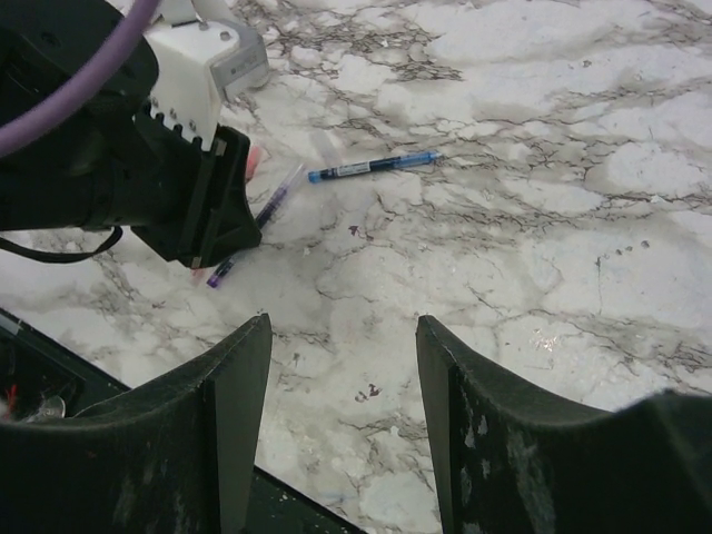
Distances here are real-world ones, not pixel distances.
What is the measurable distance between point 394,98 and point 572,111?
15.5 centimetres

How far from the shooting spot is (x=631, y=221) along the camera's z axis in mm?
326

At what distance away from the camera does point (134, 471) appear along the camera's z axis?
0.06 m

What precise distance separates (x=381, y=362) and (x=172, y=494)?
0.910 feet

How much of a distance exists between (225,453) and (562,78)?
15.73 inches

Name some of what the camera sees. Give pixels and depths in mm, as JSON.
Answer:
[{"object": "blue pen", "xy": [373, 167], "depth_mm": 389}]

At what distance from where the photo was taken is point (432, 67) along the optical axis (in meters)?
0.41

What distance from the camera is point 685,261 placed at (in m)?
0.31

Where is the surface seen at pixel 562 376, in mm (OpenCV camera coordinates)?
(145, 76, 309)

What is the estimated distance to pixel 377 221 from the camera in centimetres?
37.8

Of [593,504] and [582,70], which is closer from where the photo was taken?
[593,504]

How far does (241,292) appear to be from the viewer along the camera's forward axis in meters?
0.39

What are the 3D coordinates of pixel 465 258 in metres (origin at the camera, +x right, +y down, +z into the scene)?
(0.085, -0.009, 0.350)

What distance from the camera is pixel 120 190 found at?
0.792ft

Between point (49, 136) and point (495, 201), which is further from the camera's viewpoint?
point (495, 201)

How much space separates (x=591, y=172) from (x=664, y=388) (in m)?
0.17

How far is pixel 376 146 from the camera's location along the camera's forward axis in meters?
0.40
